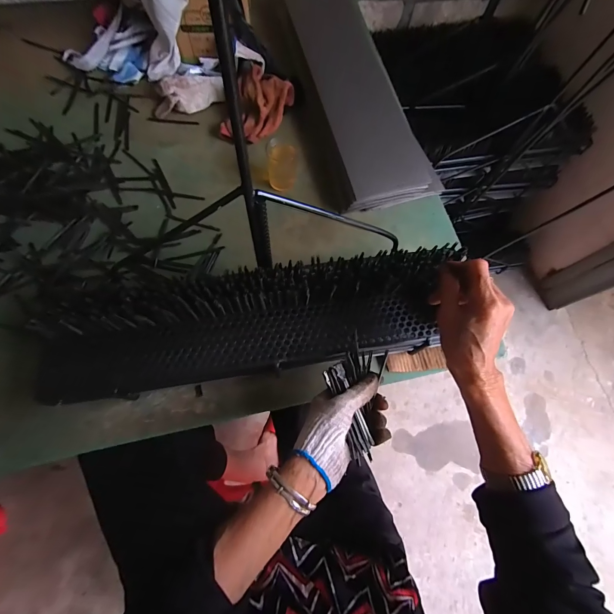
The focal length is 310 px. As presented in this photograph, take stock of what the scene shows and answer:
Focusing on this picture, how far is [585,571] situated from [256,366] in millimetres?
392

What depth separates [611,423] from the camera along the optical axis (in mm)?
1114

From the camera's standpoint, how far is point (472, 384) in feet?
1.073

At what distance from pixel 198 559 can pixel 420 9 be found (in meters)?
1.409

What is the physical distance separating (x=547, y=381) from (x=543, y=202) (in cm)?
66.7

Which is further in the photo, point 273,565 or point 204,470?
point 204,470

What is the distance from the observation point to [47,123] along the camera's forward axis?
628 millimetres

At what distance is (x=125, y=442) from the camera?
456 millimetres

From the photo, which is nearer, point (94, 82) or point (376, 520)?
point (376, 520)

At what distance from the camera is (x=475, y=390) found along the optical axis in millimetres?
326

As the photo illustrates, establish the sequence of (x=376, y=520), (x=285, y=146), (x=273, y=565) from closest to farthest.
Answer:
(x=273, y=565)
(x=376, y=520)
(x=285, y=146)

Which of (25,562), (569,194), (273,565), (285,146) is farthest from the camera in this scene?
(569,194)

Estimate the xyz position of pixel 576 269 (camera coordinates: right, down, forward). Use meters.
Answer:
(0.979, -0.135, 1.114)

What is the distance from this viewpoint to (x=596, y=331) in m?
1.228

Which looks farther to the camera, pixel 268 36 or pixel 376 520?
pixel 268 36

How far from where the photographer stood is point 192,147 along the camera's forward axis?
64.4cm

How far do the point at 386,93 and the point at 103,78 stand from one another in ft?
2.029

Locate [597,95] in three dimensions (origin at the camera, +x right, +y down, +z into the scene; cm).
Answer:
(83.1, -60.5, 87.4)

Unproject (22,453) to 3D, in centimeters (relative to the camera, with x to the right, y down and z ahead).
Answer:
(-40.4, 20.7, 43.6)

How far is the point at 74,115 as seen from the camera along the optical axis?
0.642m

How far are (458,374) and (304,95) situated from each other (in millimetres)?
676

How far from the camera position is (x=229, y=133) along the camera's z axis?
632mm

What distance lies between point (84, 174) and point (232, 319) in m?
0.459
